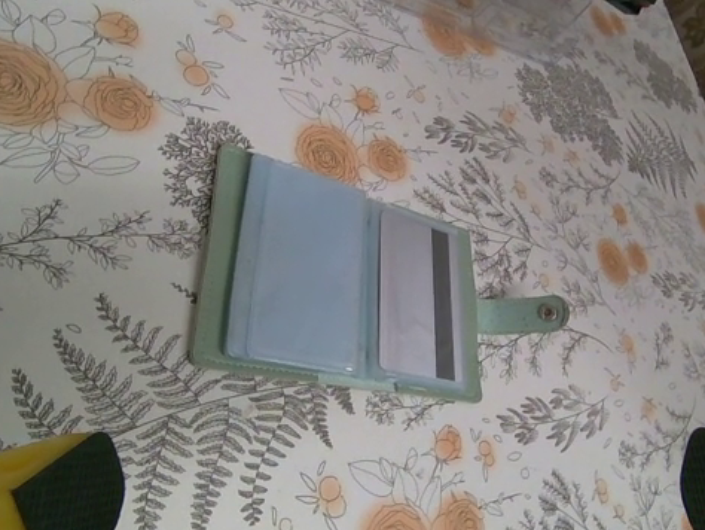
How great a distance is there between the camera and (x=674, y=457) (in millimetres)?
405

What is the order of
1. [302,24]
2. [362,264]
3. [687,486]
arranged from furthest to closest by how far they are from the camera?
[302,24], [362,264], [687,486]

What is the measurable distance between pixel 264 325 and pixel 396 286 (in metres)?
0.079

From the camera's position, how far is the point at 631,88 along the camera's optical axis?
582 millimetres

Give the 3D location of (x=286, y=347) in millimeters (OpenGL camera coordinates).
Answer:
(-28, -35, -251)

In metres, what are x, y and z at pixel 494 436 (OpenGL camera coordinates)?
(0.078, -0.094, -0.315)

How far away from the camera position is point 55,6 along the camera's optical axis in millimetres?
253

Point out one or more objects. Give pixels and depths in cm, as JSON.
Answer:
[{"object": "card holder", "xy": [336, 277], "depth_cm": 27.7}]

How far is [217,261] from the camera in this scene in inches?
9.93

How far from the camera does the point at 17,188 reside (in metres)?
0.221

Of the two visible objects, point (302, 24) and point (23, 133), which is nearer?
point (23, 133)

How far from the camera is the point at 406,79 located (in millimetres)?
374

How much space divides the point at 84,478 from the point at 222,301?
0.524ft

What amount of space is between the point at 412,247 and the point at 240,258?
0.102 m

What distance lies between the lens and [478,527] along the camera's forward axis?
0.288 metres

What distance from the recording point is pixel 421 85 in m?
0.380

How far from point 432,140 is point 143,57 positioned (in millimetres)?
178

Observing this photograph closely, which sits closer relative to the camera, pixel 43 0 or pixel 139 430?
pixel 139 430
